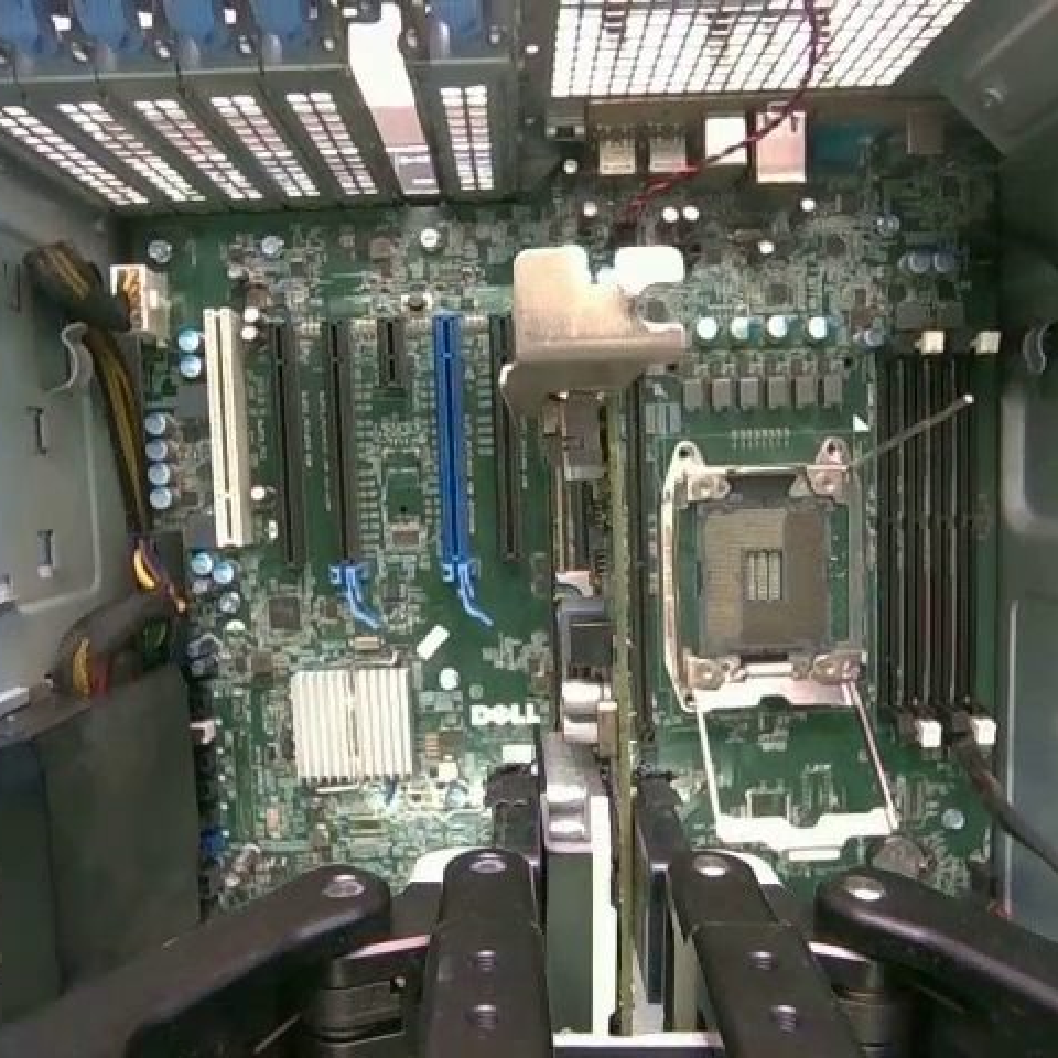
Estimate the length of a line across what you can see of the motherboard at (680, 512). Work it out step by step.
Physical size ≈ 31.6 cm
Endpoints: (156, 523), (989, 506)
Size in pixels = √((989 - 156)² + (523 - 506)²) = 833 px
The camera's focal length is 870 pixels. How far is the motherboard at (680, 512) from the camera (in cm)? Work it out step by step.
Depth = focal length × physical size / size in pixels = 870 × 31.6 / 833 = 33.0 cm
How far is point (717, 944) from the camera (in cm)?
8.7
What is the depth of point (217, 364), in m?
0.31
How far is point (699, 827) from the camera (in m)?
0.34
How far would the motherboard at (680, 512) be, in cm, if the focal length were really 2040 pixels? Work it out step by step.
Depth = focal length × physical size / size in pixels = 2040 × 31.6 / 833 = 77.4 cm
